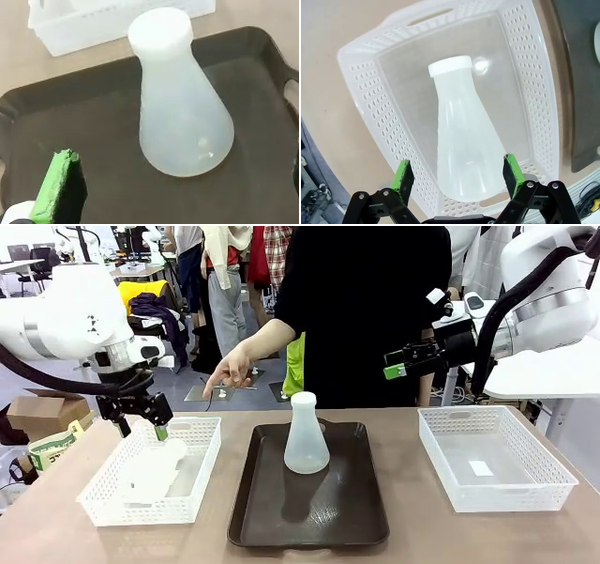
### What's the straight distance from the dark brown rectangular tray at pixel 56,119 over to the spot at 274,115? I need it in cm.
27.9 cm

### What's the straight distance from the spot at 275,222 over to the spot at 92,206? I need it in cm.
19.4 cm

### What's the straight distance from the spot at 283,40 over to the spot at 222,42? I need it in cm.
9.2 cm

### What's the straight distance from the spot at 257,75 over to the spot at 109,103? I need it in cm.
19.4 cm

### In this picture, how far from the camera is the dark brown rectangular tray at pixel 56,119? I need it in cm.
49.9 cm

